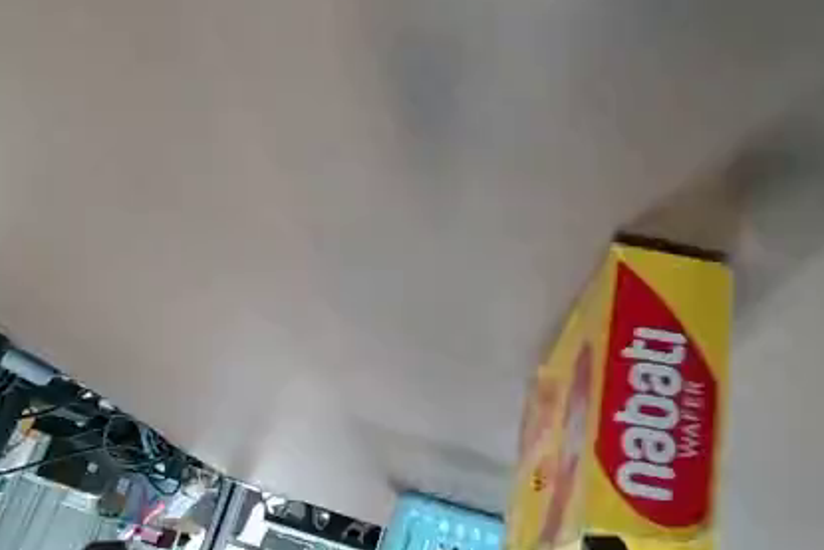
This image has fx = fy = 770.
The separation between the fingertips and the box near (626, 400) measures 9.1 cm.
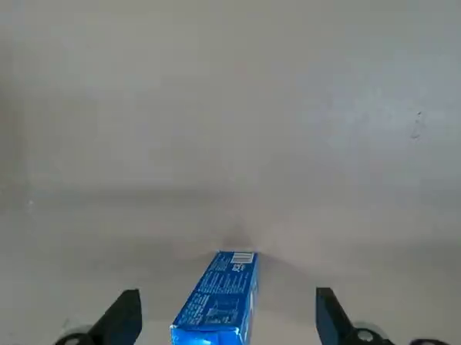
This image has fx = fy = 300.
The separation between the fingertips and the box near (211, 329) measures 8.3 cm.
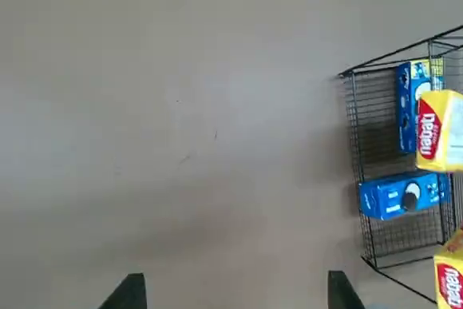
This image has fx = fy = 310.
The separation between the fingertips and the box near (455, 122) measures 34.3 cm.
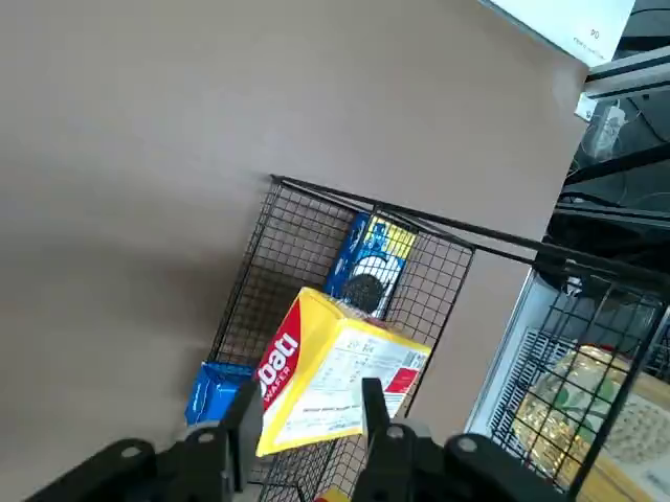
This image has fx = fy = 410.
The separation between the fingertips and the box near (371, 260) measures 31.5 cm.
